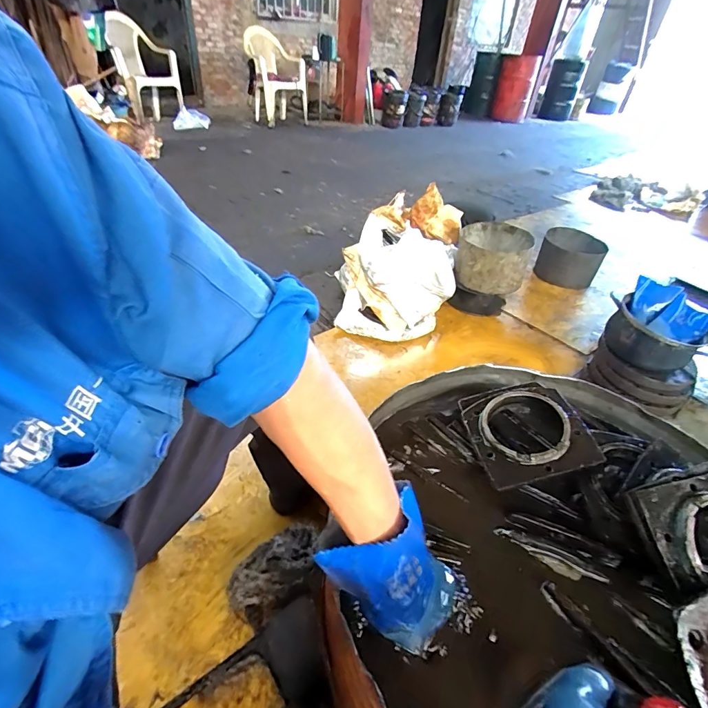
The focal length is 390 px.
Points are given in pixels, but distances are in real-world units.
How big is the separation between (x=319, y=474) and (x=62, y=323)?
0.21m

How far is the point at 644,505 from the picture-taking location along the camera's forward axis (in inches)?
17.16

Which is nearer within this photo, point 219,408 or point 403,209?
point 219,408

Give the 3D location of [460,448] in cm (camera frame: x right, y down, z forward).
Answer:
(16.9, 14.8, 61.3)

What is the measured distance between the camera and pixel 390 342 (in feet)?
4.64

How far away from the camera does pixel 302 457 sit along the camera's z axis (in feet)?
1.08

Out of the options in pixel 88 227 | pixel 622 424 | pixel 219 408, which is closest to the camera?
pixel 88 227

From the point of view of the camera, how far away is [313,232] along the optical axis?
206.7 cm

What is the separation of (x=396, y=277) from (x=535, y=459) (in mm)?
1037

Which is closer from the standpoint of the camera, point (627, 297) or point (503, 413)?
point (503, 413)

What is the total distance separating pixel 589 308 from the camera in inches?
64.56

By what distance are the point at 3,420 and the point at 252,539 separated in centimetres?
74.6

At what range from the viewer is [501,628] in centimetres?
43.2

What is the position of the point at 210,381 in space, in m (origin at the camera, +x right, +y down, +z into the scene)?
(-0.100, 0.019, 0.275)

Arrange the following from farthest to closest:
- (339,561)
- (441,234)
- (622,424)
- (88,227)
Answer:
(441,234) > (622,424) > (339,561) > (88,227)

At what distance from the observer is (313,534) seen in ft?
2.69

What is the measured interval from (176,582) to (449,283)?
1274 millimetres

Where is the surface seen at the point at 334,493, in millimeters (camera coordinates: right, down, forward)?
(-17, 122, 344)

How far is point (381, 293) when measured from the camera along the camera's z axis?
1.47 metres

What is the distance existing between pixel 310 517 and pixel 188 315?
75.2 cm

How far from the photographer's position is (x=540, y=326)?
154.6 centimetres

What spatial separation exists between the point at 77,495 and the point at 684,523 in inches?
22.18
